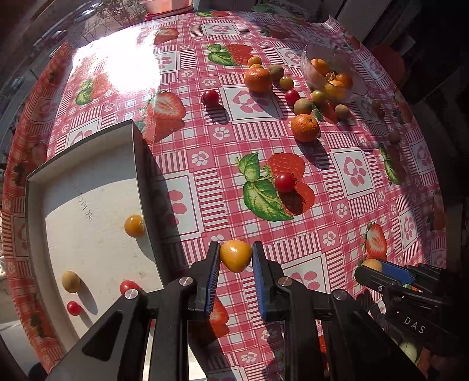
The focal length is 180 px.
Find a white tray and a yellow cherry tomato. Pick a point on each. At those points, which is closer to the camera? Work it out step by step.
White tray: at (88, 234), depth ≈ 15.6 cm
Yellow cherry tomato: at (235, 255), depth ≈ 11.0 cm
Depths: 11.0 < 15.6
Answer: yellow cherry tomato
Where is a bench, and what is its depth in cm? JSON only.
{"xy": [293, 240], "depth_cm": 19.0}
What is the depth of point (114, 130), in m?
0.15
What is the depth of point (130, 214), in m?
0.17
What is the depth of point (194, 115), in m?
0.20
